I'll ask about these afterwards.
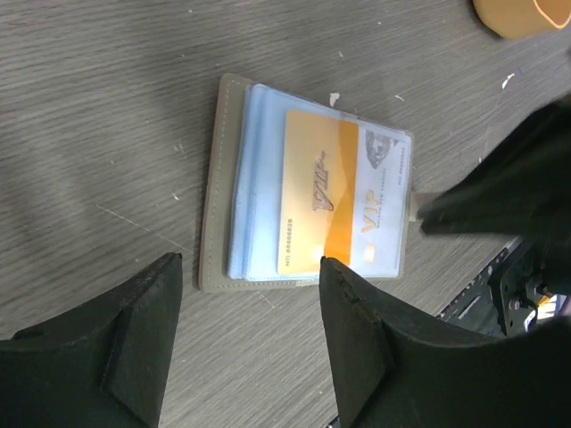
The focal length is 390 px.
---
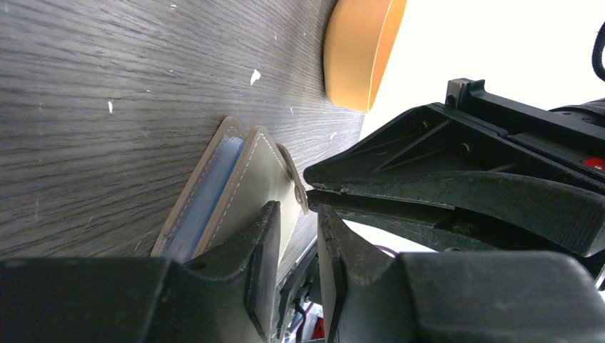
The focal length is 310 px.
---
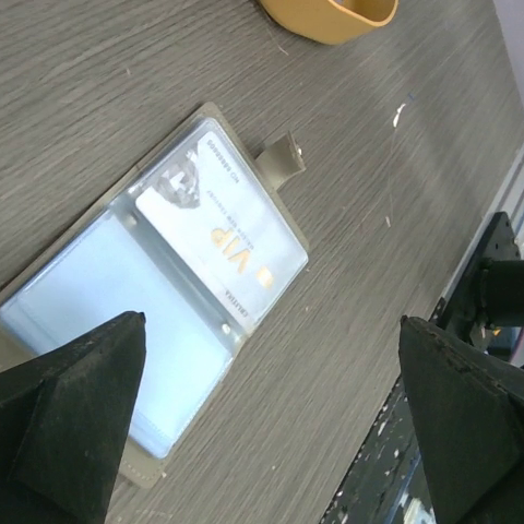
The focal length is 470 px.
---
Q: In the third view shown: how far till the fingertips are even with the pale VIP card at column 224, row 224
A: Estimated 81 mm.
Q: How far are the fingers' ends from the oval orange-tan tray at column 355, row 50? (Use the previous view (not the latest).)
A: Looks like 140 mm.
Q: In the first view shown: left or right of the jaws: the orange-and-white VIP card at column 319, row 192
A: I'd say right.
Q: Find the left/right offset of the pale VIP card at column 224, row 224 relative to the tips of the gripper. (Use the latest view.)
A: 24 mm left, more or less.
